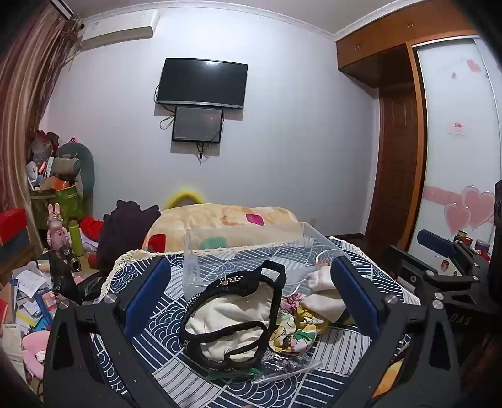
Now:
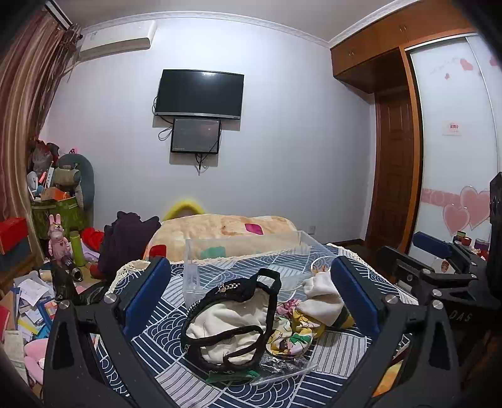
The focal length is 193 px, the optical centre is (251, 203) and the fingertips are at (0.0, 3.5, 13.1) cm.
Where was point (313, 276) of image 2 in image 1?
[318, 269]
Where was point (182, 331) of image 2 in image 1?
[181, 325]
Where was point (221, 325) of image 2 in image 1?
[222, 321]
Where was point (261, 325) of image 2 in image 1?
[264, 320]
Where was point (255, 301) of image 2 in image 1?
[258, 295]
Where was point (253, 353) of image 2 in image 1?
[256, 350]
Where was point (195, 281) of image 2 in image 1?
[195, 272]
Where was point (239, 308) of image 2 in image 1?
[242, 302]
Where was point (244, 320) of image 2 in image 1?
[246, 315]
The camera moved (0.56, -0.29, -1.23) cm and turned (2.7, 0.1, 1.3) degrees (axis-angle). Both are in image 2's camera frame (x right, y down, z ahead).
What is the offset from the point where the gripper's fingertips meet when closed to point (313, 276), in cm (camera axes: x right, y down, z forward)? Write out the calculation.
Match in image 1: (318, 269)
Lens distortion: small
Without the rotation = (318, 269) rotated by (-2.7, -0.1, -1.3) degrees = (320, 278)
Disparity in x = 320 − 313 = 7 px, too small to triangulate
Depth ≈ 26.2 cm
Right of the camera ≈ 9.2 cm
Down from the camera ≈ 10.9 cm
From the fingertips = (right, down, depth) − fingertips = (9.2, 10.9, 26.2) − (0.0, 3.5, 13.1) = (9.2, 7.4, 13.1) cm
Between the fingers? no
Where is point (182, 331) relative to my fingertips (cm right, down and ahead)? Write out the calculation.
Match in image 1: (181, 325)
Lens distortion: too large to triangulate
Depth ≈ 18.0 cm
Right of the camera ≈ -8.2 cm
Down from the camera ≈ 15.2 cm
From the fingertips = (right, down, depth) − fingertips = (-8.2, 15.2, 18.0) − (0.0, 3.5, 13.1) = (-8.2, 11.7, 4.9) cm
Between the fingers? no
